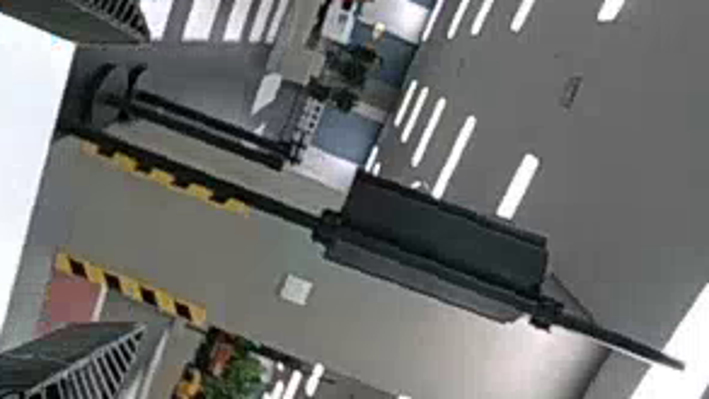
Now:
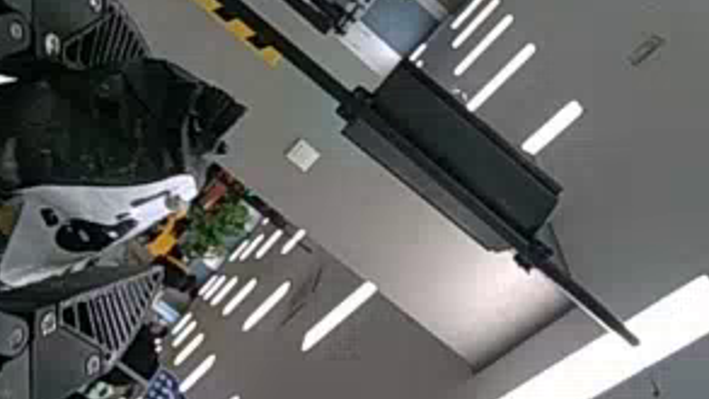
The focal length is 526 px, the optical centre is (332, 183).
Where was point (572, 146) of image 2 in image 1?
[540, 195]
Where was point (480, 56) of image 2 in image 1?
[429, 142]
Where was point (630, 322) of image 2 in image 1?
[667, 348]
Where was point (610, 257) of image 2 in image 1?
[623, 289]
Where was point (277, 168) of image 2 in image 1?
[275, 309]
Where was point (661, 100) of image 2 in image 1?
[603, 129]
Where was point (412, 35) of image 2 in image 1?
[361, 143]
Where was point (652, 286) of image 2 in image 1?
[673, 304]
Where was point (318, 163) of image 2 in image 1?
[312, 293]
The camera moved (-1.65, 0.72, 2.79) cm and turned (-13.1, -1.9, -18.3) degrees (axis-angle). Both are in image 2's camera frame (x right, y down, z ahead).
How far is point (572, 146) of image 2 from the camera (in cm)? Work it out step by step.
In image 1: (540, 195)
Lens distortion: small
Without the rotation = (540, 195) rotated by (13.1, 1.9, 18.3) degrees = (566, 144)
Shift in x = 566 - 572 = -6 px, too small to triangulate
Depth ≈ 372.8 cm
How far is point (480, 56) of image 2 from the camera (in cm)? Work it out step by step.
In image 1: (429, 142)
Lens distortion: small
Without the rotation = (429, 142) rotated by (13.1, 1.9, 18.3) degrees = (479, 56)
Shift in x = 479 - 480 = -1 px, too small to triangulate
Depth ≈ 759.6 cm
